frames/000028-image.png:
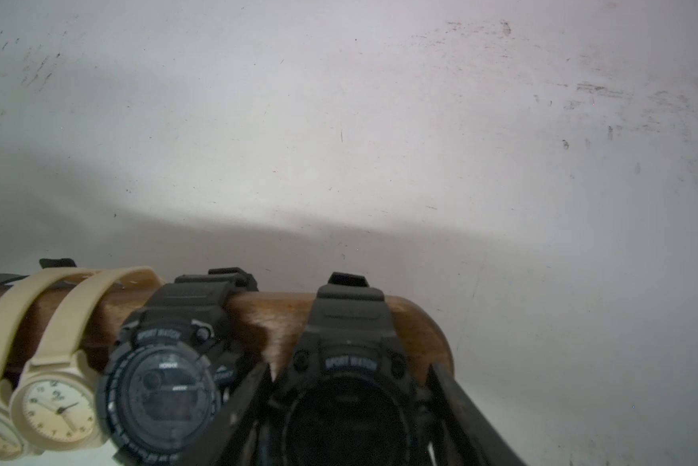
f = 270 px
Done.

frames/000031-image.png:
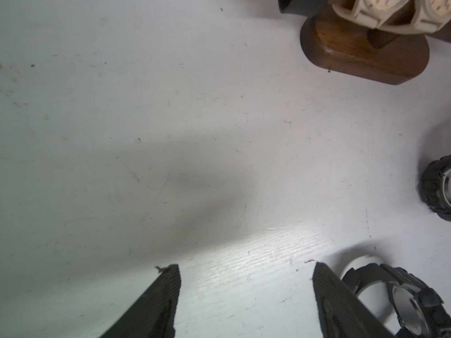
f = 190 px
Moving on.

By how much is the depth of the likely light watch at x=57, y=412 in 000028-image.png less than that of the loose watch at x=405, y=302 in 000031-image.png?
5.9 centimetres.
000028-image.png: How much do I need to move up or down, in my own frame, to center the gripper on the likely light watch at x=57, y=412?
Down 1.6 centimetres.
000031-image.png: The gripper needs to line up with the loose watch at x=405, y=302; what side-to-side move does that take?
Right 13.3 centimetres.
